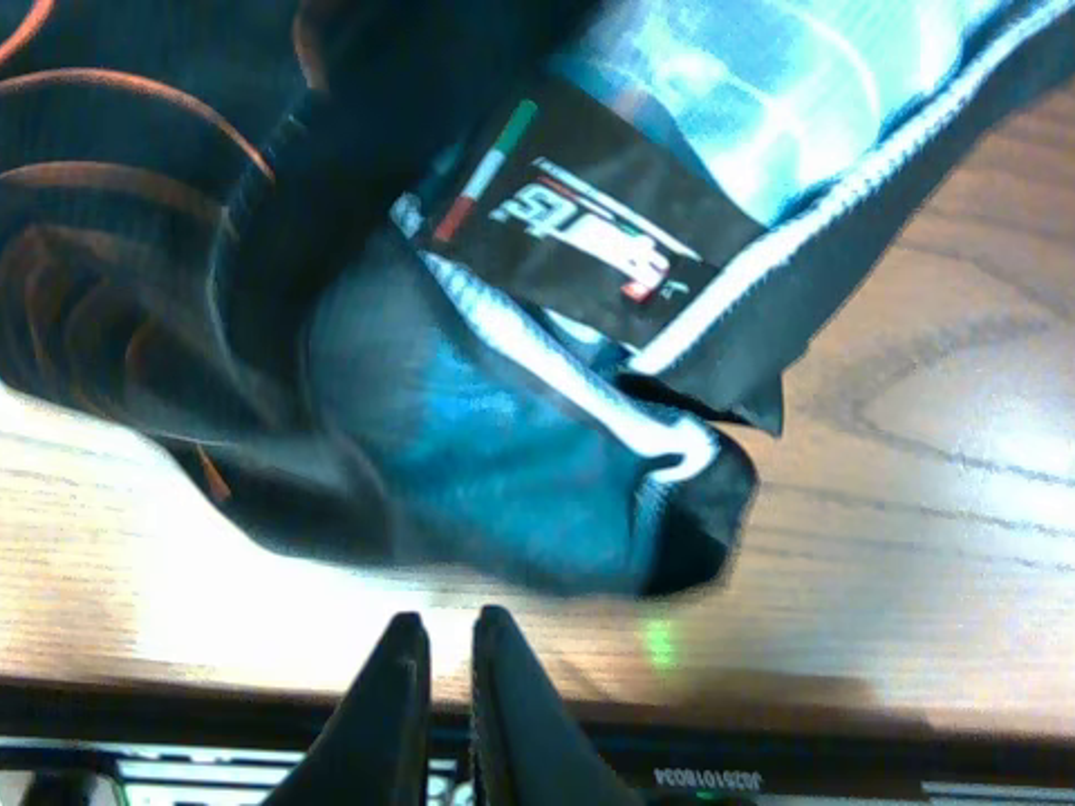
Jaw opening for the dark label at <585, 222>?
3.1 cm

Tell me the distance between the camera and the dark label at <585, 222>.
11.3 cm

